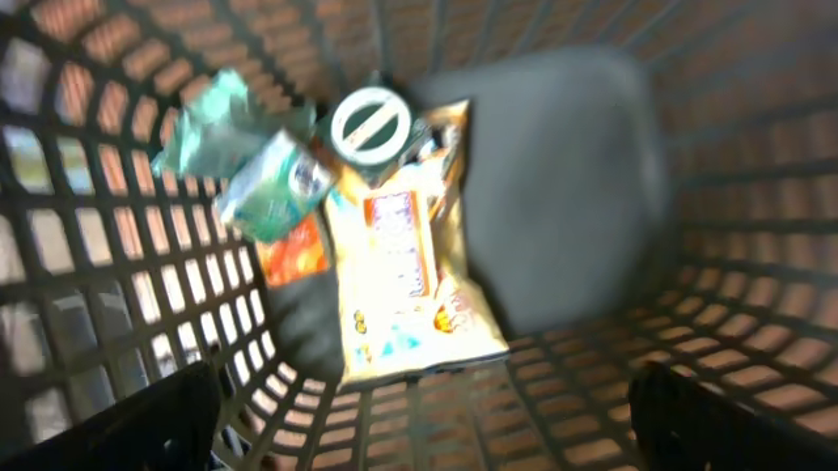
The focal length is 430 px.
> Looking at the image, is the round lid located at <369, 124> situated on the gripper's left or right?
My answer: left.
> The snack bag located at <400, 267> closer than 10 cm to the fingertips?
no
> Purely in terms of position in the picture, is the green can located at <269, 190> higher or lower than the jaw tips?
In the picture, the green can located at <269, 190> appears higher than the jaw tips.
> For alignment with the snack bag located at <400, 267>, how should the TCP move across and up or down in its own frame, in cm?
Shift 1.7 cm left and 8.9 cm down.
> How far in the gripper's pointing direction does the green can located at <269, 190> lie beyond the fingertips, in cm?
Approx. 19.7 cm.
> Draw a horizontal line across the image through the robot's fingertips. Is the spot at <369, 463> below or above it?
The spot at <369, 463> appears below the robot's fingertips in the image.
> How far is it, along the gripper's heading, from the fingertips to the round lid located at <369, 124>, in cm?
Around 25.1 cm to go.
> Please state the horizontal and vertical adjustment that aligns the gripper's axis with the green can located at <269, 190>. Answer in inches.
The gripper should go 4.0 in left and 1.0 in down.
